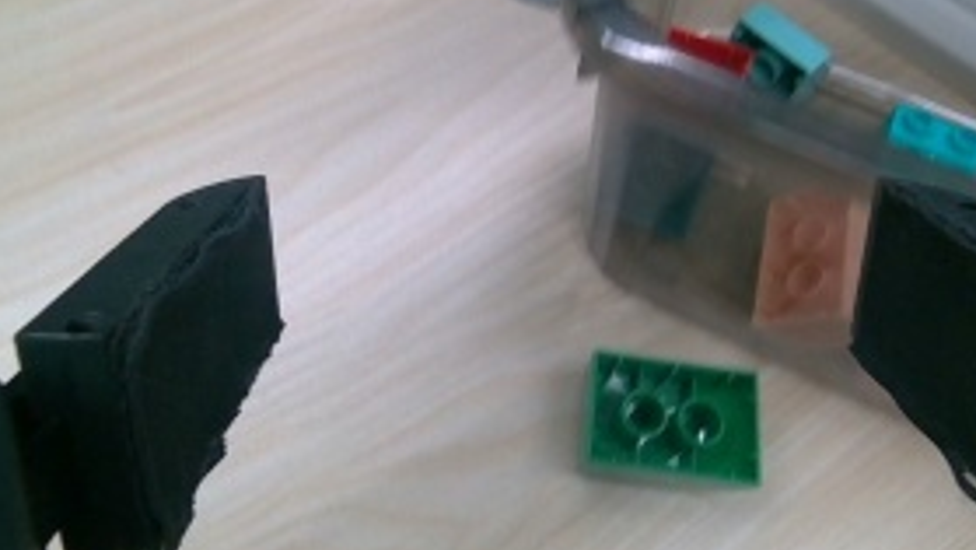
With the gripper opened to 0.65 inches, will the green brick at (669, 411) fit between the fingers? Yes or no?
No.
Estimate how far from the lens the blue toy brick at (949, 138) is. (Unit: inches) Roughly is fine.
10 inches.
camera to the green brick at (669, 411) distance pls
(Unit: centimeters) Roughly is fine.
22 centimeters.
